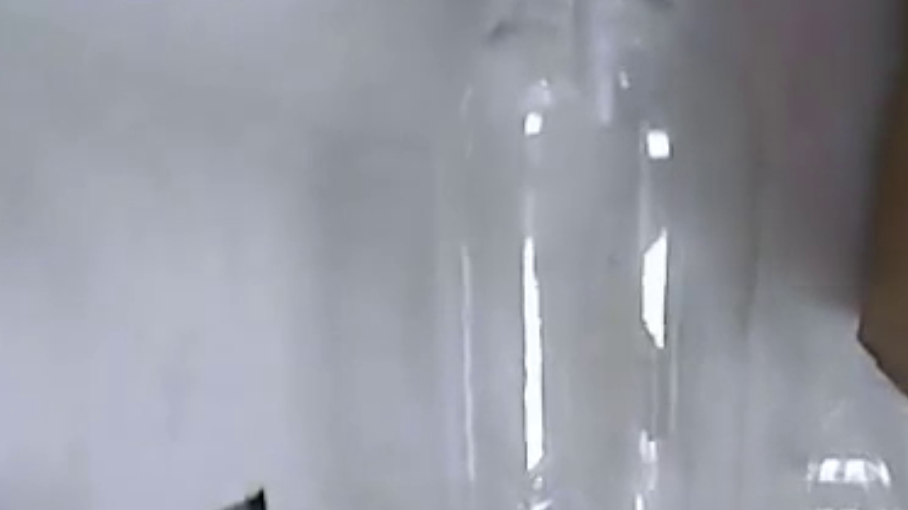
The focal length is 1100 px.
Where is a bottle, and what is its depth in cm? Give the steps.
Location: (596, 181)
Endpoints: (452, 361), (743, 361)
Size in the image = 743 - 452 = 291 px
Physical size ≈ 4.5 cm
Depth = focal length * physical size / size in the image = 1100 * 4.5 / 291 = 17.0 cm
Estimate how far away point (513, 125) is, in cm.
16.0
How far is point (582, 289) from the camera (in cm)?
16.9
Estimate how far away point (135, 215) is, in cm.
16.4
